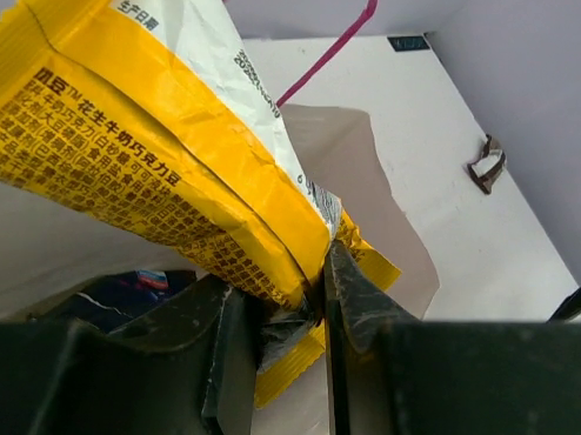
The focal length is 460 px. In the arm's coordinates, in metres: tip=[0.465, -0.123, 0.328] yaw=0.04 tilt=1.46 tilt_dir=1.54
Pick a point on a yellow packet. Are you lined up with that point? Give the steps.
Yellow packet: pixel (112, 99)
Where the gripper would land, going straight down: (294, 249)
Offset right in the picture ≈ -0.063 m
Offset up in the picture ≈ -0.010 m (as if seen from straight overhead; perspective puts the point's pixel above the landing spot)
Picture right, in the arm's axes = (cos(yaw), sin(yaw)) = (cos(0.04), sin(0.04)) = (0.999, 0.040)
Picture up, in the arm's axes = (-sin(yaw), cos(yaw)) = (-0.040, 0.999)
Move = offset right * picture right + offset up * picture up = -0.063 * (0.999, 0.040) + (-0.010) * (-0.040, 0.999) = (-0.063, -0.013) m
New position = tip + move = (0.465, -0.123) + (-0.063, -0.013) = (0.402, -0.136) m
Distance to move = sqrt((-0.063)^2 + (-0.013)^2) = 0.064 m
Lined up (within 0.02 m)? 0.064 >= 0.02, so no
